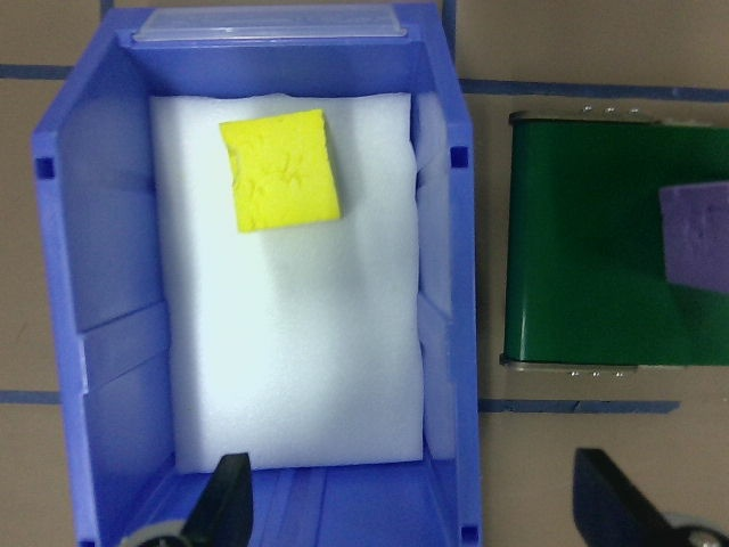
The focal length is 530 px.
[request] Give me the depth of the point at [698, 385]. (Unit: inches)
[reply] 15.8 inches
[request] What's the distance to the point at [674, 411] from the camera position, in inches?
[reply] 15.8 inches
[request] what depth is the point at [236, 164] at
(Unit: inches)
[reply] 11.5 inches
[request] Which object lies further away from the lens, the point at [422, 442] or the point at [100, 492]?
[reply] The point at [422, 442]
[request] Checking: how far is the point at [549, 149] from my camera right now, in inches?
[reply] 12.4 inches
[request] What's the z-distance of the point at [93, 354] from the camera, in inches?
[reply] 10.4 inches
